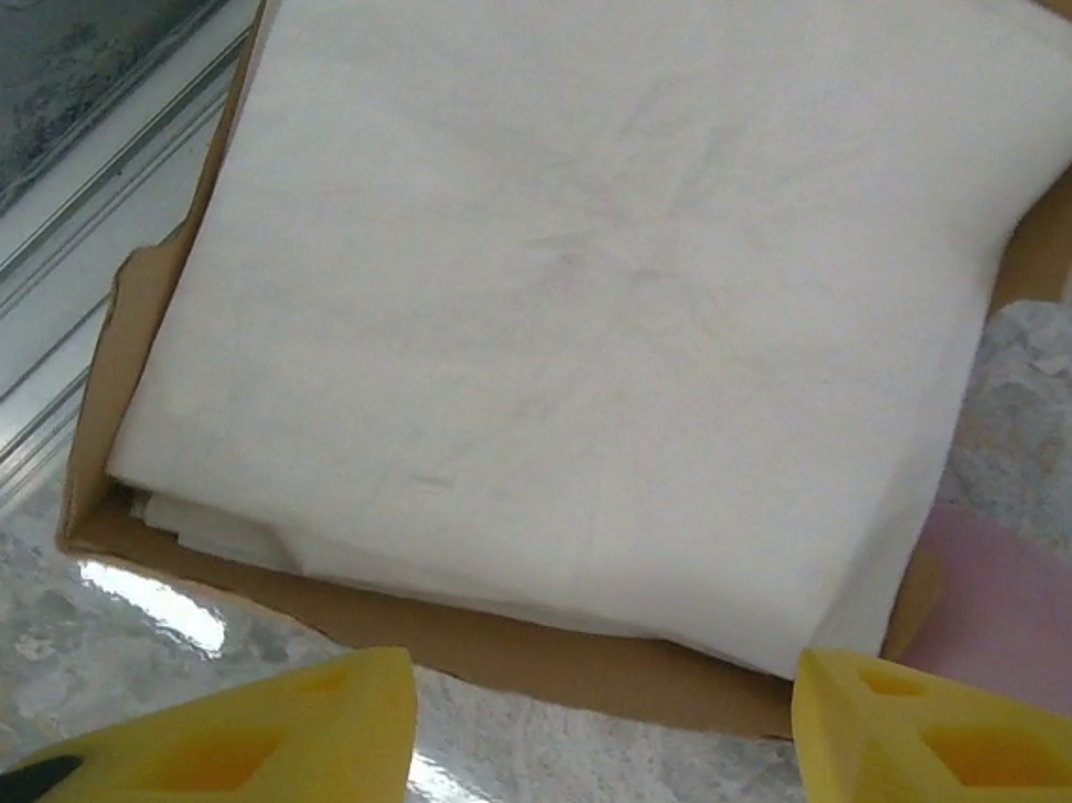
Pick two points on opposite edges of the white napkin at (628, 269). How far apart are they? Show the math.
True span ≈ 21.1 cm
Edges: (239, 123), (961, 394)
Apparent span = sqrt((961 - 239)^2 + (394 - 123)^2) = 771 px
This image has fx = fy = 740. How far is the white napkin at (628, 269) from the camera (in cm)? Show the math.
Depth = focal length * true span / apparent span = 740 * 21.1 / 771 = 20.3 cm
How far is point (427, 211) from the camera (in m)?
0.17
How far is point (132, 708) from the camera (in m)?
0.21
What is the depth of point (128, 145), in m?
0.20
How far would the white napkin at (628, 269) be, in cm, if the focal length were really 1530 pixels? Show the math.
Depth = focal length * true span / apparent span = 1530 * 21.1 / 771 = 41.9 cm
